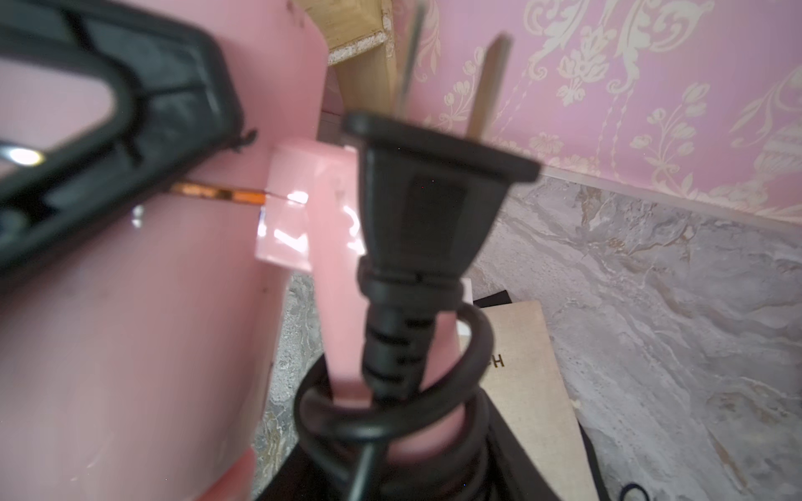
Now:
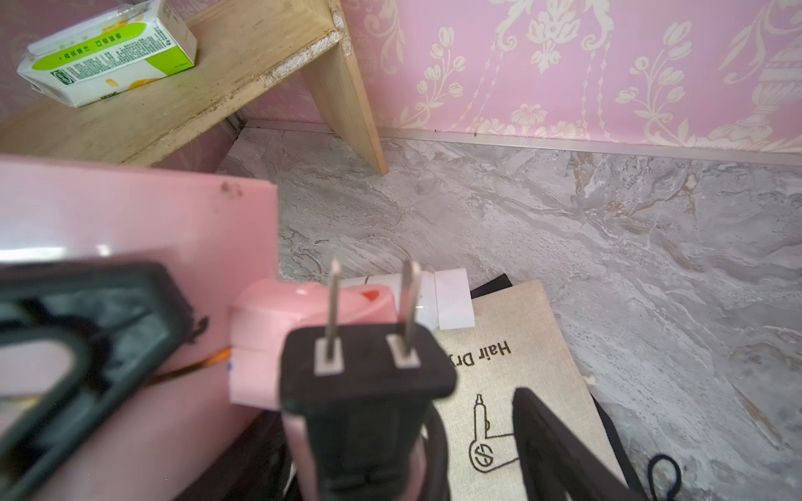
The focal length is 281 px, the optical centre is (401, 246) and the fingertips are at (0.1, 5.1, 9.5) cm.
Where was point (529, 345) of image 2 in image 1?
[523, 362]
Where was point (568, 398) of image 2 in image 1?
[555, 417]
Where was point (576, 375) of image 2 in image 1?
[564, 397]
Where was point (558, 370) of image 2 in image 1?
[548, 389]
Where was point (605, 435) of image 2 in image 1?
[585, 457]
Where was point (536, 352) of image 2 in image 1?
[528, 369]
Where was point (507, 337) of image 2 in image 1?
[502, 351]
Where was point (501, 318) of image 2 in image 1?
[499, 332]
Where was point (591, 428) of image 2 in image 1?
[572, 449]
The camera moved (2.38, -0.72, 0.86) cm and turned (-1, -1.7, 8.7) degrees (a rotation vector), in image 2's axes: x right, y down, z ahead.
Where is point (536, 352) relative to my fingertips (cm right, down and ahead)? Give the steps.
In image 1: (528, 369)
Lens distortion: small
Corrected for the turn = (528, 369) rotated by (1, 1.7, -8.7) degrees = (554, 344)
Parallax in x = 554 − 536 = 18 px
Pixels from centre = 554 − 401 = 153 px
Depth = (focal length × move right − pixels from centre × move ahead) / parallax = (281 × 2.38 − 153 × 0.86) / 18 = (668.78 − 131.58) / 18 = 537.2 / 18 = 29.8 cm
Right of the camera ≈ 14.3 cm
Down from the camera ≈ 10.5 cm
Offset = (right, down, depth) − fingertips = (14.3, 10.5, 29.8) − (0.1, 5.1, 9.5) = (14.2, 5.4, 20.3) cm
Is that point where the fingertips would close? no
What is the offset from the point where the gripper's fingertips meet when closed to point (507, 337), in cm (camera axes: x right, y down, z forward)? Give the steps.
In image 1: (502, 351)
Lens distortion: small
Corrected for the turn = (502, 351) rotated by (1, 1.7, -8.7) degrees = (525, 330)
Parallax in x = 525 − 507 = 18 px
Pixels from centre = 525 − 401 = 124 px
Depth = (focal length × move right − pixels from centre × move ahead) / parallax = (281 × 2.38 − 124 × 0.86) / 18 = (668.78 − 106.64) / 18 = 562.14 / 18 = 31.2 cm
Right of the camera ≈ 11.8 cm
Down from the camera ≈ 9.5 cm
Offset = (right, down, depth) − fingertips = (11.8, 9.5, 31.2) − (0.1, 5.1, 9.5) = (11.7, 4.4, 21.7) cm
Is that point where the fingertips would close? no
